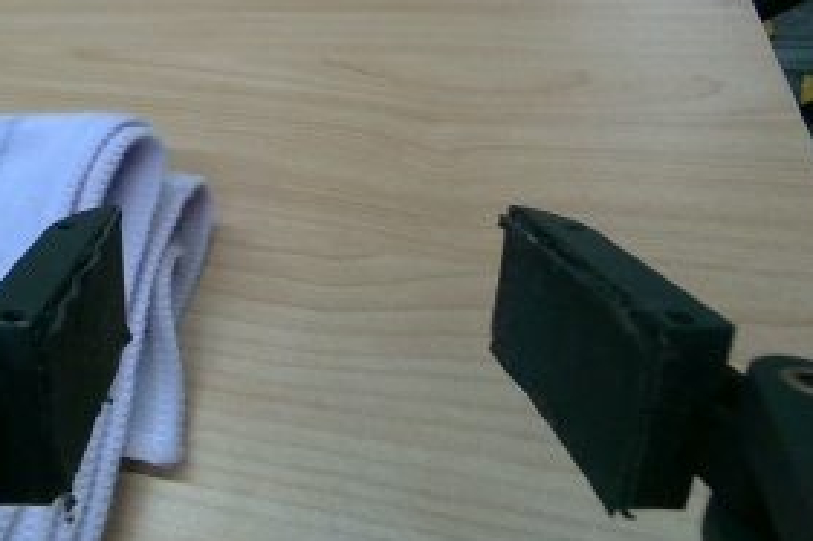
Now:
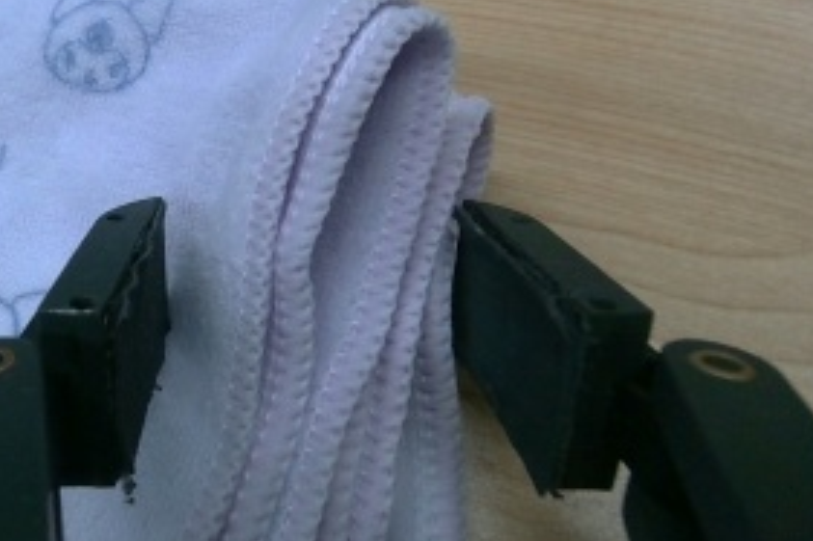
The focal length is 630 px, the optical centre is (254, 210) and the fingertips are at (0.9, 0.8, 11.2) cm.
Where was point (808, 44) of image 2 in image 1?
[402, 140]
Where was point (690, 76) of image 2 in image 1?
[340, 161]
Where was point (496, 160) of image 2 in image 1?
[221, 216]
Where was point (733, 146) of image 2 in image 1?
[357, 199]
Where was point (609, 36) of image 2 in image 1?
[300, 139]
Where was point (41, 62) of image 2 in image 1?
out of view
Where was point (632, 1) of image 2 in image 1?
[315, 118]
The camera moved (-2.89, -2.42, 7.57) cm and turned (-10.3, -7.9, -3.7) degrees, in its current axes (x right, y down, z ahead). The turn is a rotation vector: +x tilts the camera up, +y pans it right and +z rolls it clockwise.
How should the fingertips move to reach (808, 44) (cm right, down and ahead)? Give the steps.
Match in image 1: (402, 140)
Lens distortion: small
Corrected for the turn = (402, 140) rotated by (10.3, 7.9, 3.7) degrees = (513, 29)
Disparity in x = 513 - 808 = -295 px
Pixels from centre = 513 - 254 = 259 px
Depth = (focal length * move right - pixels from centre * move ahead) / disparity = (630 * (-2.89) - 259 * 7.57) / (-295) = (-1820.7 - 1960.63) / (-295) = -3781.33 / (-295) = 12.8 cm
Right of the camera = (x - centre x) * depth / focal length = (808 - 254) * 12.8 / 630 = 11.3 cm
Down from the camera = (y - centre y) * depth / focal length = (44 - 210) * 12.8 / 630 = -3.4 cm
From the fingertips = (right, down, depth) - fingertips = (11.3, -3.4, 12.8) - (0.9, 0.8, 11.2) = (10.4, -4.2, 1.6) cm
Between the fingers? no
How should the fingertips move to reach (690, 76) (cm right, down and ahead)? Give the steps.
Match in image 1: (340, 161)
Lens distortion: small
Corrected for the turn = (340, 161) rotated by (10.3, 7.9, 3.7) degrees = (442, 50)
Disparity in x = 442 - 690 = -248 px
Pixels from centre = 442 - 254 = 188 px
Depth = (focal length * move right - pixels from centre * move ahead) / disparity = (630 * (-2.89) - 188 * 7.57) / (-248) = (-1820.7 - 1423.16) / (-248) = -3243.86 / (-248) = 13.1 cm
Right of the camera = (x - centre x) * depth / focal length = (690 - 254) * 13.1 / 630 = 9.1 cm
Down from the camera = (y - centre y) * depth / focal length = (76 - 210) * 13.1 / 630 = -2.8 cm
From the fingertips = (right, down, depth) - fingertips = (9.1, -2.8, 13.1) - (0.9, 0.8, 11.2) = (8.2, -3.6, 1.9) cm
Between the fingers? no
